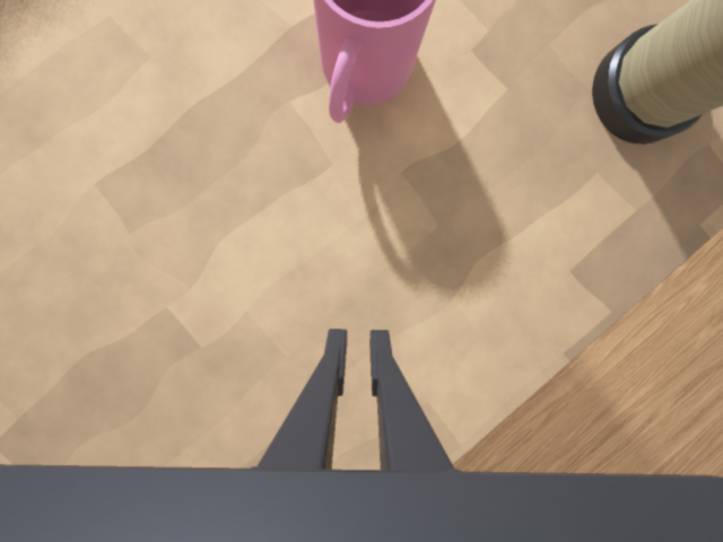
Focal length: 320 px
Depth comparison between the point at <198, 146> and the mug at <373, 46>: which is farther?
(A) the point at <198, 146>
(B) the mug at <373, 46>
A
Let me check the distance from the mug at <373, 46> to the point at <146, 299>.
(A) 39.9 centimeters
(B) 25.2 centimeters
B
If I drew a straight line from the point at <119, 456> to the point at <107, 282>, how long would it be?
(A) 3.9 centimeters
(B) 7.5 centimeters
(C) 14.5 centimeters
C
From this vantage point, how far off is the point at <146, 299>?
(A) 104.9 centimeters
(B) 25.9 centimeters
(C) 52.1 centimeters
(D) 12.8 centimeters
B
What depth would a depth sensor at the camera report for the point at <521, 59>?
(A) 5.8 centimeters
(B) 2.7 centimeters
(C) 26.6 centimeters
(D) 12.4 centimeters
C
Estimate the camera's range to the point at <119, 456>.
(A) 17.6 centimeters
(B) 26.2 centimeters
B
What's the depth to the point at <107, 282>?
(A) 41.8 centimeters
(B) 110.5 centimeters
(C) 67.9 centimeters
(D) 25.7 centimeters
D
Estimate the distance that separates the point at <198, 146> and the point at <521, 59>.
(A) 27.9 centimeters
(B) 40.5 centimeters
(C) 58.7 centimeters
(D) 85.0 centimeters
A
